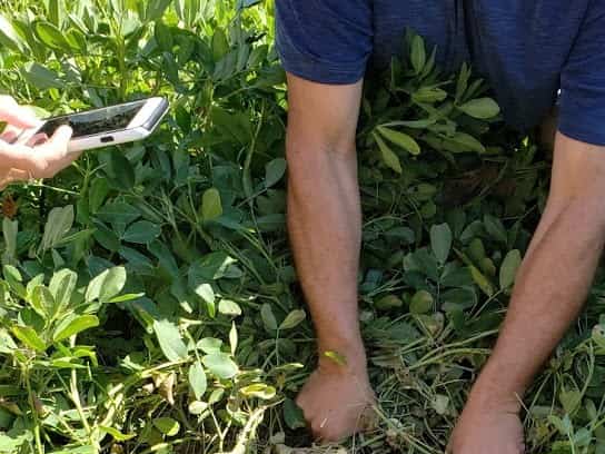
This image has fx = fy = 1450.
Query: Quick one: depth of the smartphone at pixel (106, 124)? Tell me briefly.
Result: Approximately 1.35 meters.
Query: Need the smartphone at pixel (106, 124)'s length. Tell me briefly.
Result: About 0.14 meters, I think.
